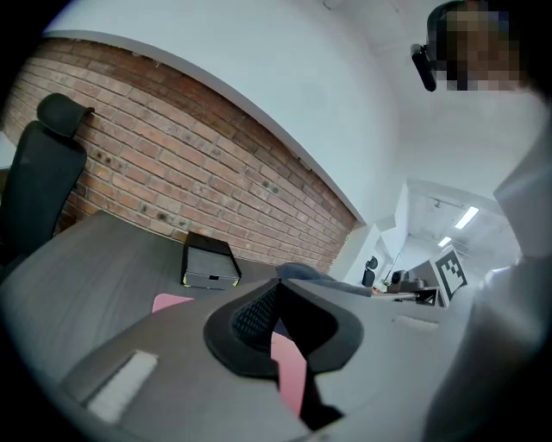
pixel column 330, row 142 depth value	24.6 inches
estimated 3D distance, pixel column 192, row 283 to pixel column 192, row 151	20.2 inches
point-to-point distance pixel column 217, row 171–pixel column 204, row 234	12.2 inches
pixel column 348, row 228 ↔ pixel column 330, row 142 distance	37.8 inches
